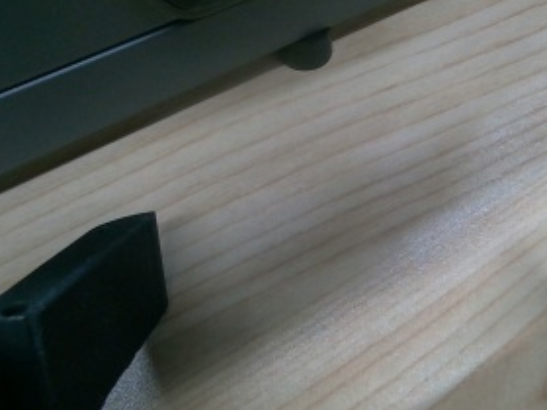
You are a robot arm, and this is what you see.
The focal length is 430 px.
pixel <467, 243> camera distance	0.13 meters
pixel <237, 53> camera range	0.15 meters
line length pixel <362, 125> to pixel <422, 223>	0.04 meters
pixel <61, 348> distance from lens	0.07 meters
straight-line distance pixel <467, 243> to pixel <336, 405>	0.06 meters
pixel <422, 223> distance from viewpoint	0.13 meters
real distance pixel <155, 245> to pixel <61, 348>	0.03 meters
